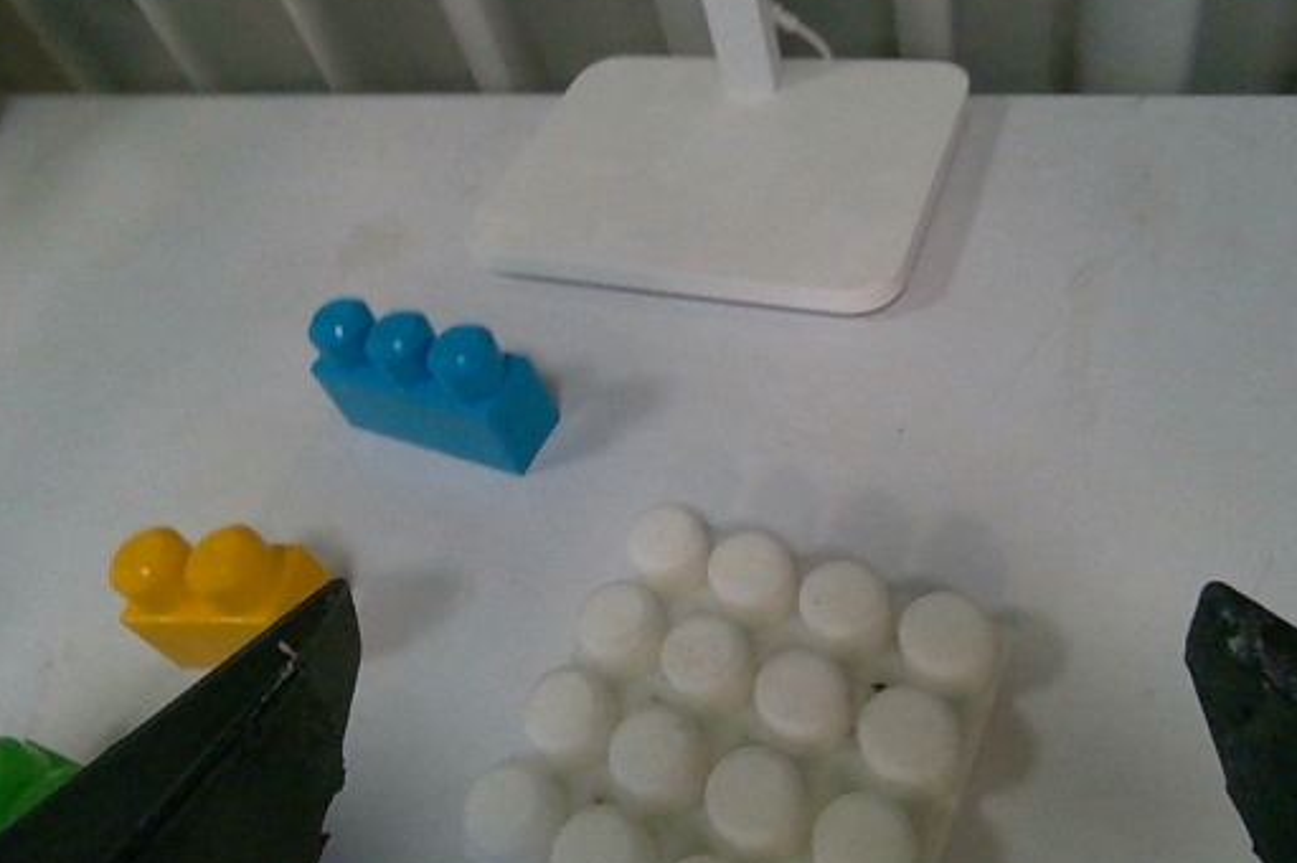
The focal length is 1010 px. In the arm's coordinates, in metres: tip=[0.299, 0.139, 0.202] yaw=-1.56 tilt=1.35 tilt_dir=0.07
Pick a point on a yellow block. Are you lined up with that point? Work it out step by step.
Yellow block: at (196, 602)
Spot straight below the gripper: below the picture
Gap right in the picture ~ -0.207 m
Gap up in the picture ~ 0.132 m
Picture right, in the arm's axes = (cos(yaw), sin(yaw)) = (cos(-1.56), sin(-1.56)) = (0.011, -1.000)
Picture up, in the arm's axes = (-sin(yaw), cos(yaw)) = (1.000, 0.011)
Move = gap right * picture right + gap up * picture up = -0.207 * (0.011, -1.000) + 0.132 * (1.000, 0.011) = (0.130, 0.208) m
Goal = tip + move = (0.299, 0.139) + (0.130, 0.208) = (0.429, 0.347) m
Distance to move = sqrt(0.130**2 + 0.208**2) = 0.245 m
Lined up (within 0.02 m)? 0.245 >= 0.02, so no
